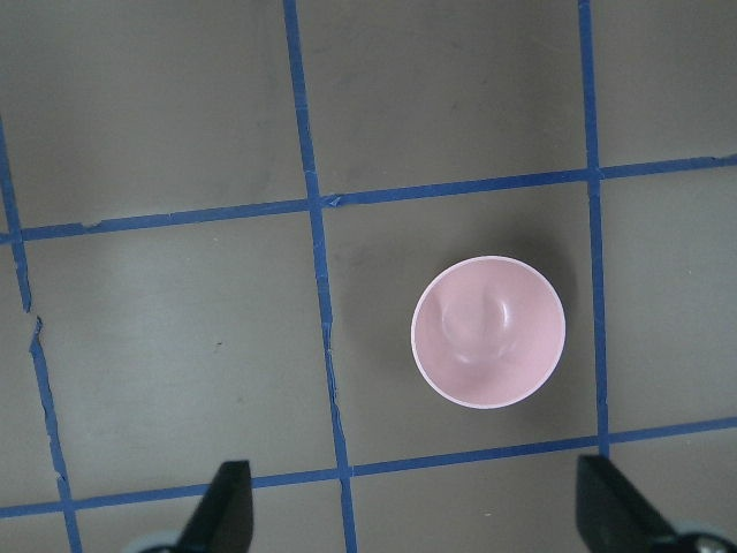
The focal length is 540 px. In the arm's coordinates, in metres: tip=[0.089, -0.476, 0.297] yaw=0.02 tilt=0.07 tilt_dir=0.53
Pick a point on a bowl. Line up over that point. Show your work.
Bowl: at (489, 319)
Where the gripper would land: (368, 321)
Gap right in the picture: about 0.104 m
Gap up in the picture: about -0.002 m
Picture right, in the arm's axes = (cos(yaw), sin(yaw)) = (cos(0.02), sin(0.02)) = (1.000, 0.020)
Picture up, in the arm's axes = (-sin(yaw), cos(yaw)) = (-0.020, 1.000)
Move = gap right * picture right + gap up * picture up = 0.104 * (1.000, 0.020) + (-0.002) * (-0.020, 1.000) = (0.104, 0.000) m
Goal = tip + move = (0.089, -0.476) + (0.104, 0.000) = (0.193, -0.476) m
Length of the move = sqrt(0.104^2 + 0.000^2) = 0.104 m
Lined up before the move (within 0.02 m)? 0.104 >= 0.02, so no
